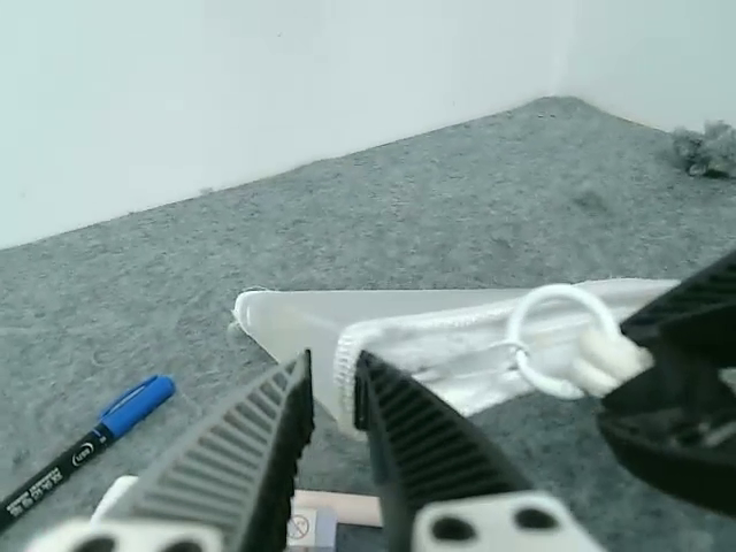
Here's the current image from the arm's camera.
From the look of it, the pen at (79, 454) is 0.275 m from the camera.
From the look of it, the point at (550, 31) is 0.671 m from the camera.
From the look of it, the point at (628, 443) is 0.099 m from the camera.
From the look of it, the point at (700, 446) is 0.091 m from the camera.
From the look of it, the point at (373, 372) is 0.114 m from the camera.
From the look of it, the point at (714, 413) is 0.095 m from the camera.
